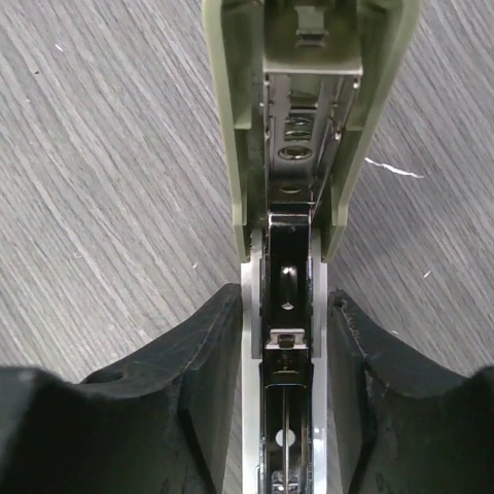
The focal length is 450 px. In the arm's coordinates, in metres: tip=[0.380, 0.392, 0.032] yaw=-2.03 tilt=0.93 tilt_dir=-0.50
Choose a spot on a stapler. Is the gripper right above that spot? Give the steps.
Stapler: at (286, 340)
Spot straight below the gripper: (282, 298)
Offset right in the image ≈ 0.001 m
Offset up in the image ≈ -0.011 m
Image right, in the arm's axes = (cos(yaw), sin(yaw)) = (cos(-2.03), sin(-2.03)) = (-0.443, -0.896)
Image up, in the arm's axes = (-sin(yaw), cos(yaw)) = (0.896, -0.443)
Move = offset right · image right + offset up · image up = 0.001 · (-0.443, -0.896) + (-0.011) · (0.896, -0.443) = (-0.010, 0.004) m
Goal = tip + move = (0.380, 0.392) + (-0.010, 0.004) = (0.370, 0.396) m
Distance to move = √((-0.010)² + 0.004²) = 0.011 m
Lined up (within 0.02 m)? 0.011 < 0.02, so yes
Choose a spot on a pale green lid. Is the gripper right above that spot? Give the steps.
Pale green lid: at (311, 103)
Spot straight below the gripper: (282, 298)
Offset right in the image ≈ 0.002 m
Offset up in the image ≈ 0.037 m
Image right, in the arm's axes = (cos(yaw), sin(yaw)) = (cos(-2.03), sin(-2.03)) = (-0.443, -0.896)
Image up, in the arm's axes = (-sin(yaw), cos(yaw)) = (0.896, -0.443)
Move = offset right · image right + offset up · image up = 0.002 · (-0.443, -0.896) + 0.037 · (0.896, -0.443) = (0.032, -0.018) m
Goal = tip + move = (0.380, 0.392) + (0.032, -0.018) = (0.412, 0.374) m
Distance to move = √(0.032² + (-0.018)²) = 0.037 m
Lined up (within 0.02 m)? 0.037 ≥ 0.02, so no
